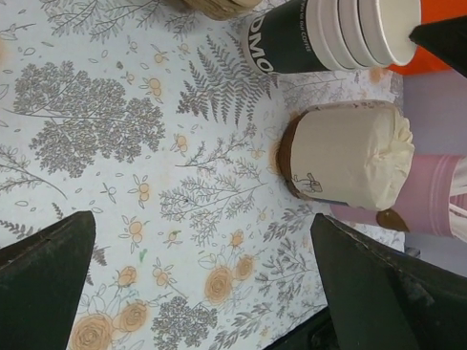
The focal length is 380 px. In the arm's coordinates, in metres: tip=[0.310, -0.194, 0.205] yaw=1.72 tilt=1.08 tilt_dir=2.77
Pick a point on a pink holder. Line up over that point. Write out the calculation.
Pink holder: pixel (419, 211)
Going straight down, the gripper lands at: (43, 199)
Gap right in the image ≈ 0.396 m
Gap up in the image ≈ -0.023 m
Image right, in the arm's axes = (cos(yaw), sin(yaw)) = (cos(1.72), sin(1.72)) = (-0.149, 0.989)
Image up, in the arm's axes = (-sin(yaw), cos(yaw)) = (-0.989, -0.149)
Move = gap right × image right + gap up × image up = 0.396 × (-0.149, 0.989) + (-0.023) × (-0.989, -0.149) = (-0.036, 0.395) m
New position = tip + move = (0.310, -0.194) + (-0.036, 0.395) = (0.274, 0.201) m
Length of the move = √((-0.036)² + 0.395²) = 0.397 m
Lined up before the move (within 0.02 m)? 0.397 ≥ 0.02, so no
